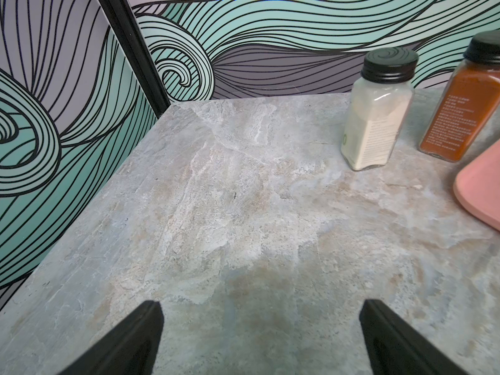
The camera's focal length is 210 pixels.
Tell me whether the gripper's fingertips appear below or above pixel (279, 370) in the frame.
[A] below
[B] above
[B]
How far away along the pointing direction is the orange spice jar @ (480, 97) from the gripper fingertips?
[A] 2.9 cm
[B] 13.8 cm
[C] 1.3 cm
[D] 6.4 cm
[B]
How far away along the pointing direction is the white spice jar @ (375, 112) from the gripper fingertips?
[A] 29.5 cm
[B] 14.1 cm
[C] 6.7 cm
[B]
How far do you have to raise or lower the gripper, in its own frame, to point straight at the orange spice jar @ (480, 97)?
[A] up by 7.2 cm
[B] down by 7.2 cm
[A]
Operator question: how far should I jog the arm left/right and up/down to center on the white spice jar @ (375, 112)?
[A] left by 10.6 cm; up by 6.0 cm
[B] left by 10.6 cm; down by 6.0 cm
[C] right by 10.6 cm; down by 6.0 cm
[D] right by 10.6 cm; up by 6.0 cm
[D]
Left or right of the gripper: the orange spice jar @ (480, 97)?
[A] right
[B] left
[A]
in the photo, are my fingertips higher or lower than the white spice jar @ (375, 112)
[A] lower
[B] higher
[A]
